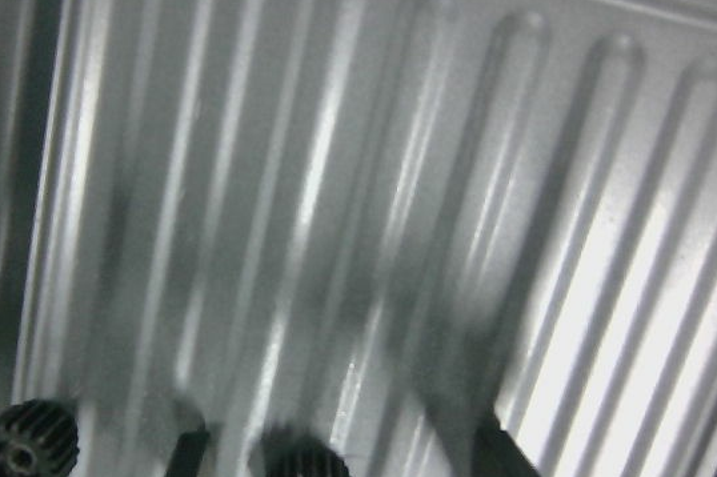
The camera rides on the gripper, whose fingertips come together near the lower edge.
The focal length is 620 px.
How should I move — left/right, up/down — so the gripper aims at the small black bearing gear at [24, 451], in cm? Left by 7.3cm; up by 1.1cm
